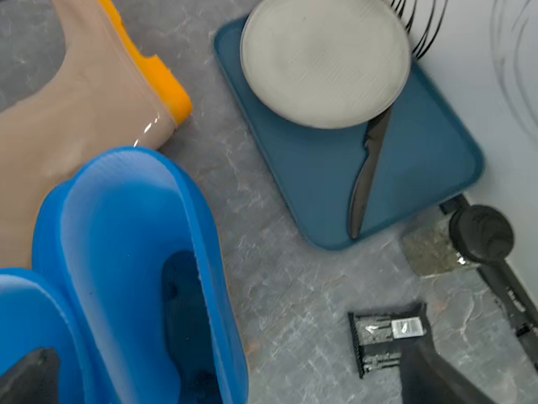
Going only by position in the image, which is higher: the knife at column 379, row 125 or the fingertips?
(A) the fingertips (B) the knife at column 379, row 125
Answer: (B)
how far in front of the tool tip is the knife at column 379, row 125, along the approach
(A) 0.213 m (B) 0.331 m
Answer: (B)
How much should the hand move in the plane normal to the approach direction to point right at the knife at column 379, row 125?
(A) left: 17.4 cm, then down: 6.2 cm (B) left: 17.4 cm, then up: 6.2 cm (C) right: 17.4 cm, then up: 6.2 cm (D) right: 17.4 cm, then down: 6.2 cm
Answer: (D)
